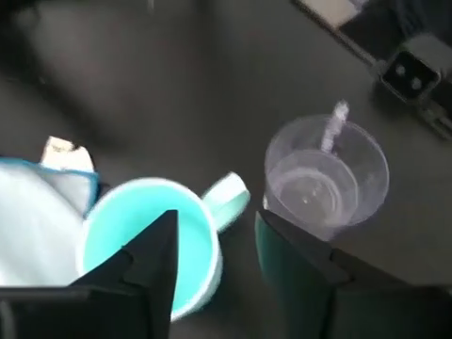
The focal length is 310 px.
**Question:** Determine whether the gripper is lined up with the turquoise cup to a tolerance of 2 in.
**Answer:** No.

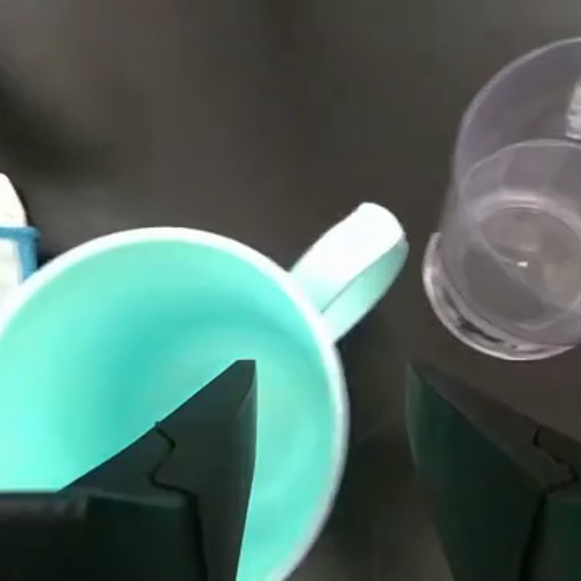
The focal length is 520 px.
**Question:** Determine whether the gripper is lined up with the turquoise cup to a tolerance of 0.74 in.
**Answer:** No.

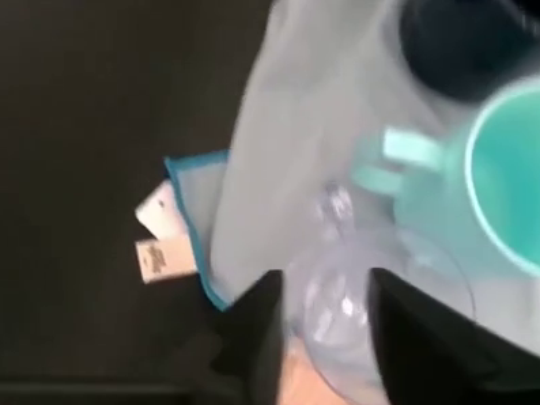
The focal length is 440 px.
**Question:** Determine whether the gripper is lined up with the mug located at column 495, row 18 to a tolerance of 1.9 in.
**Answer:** No.

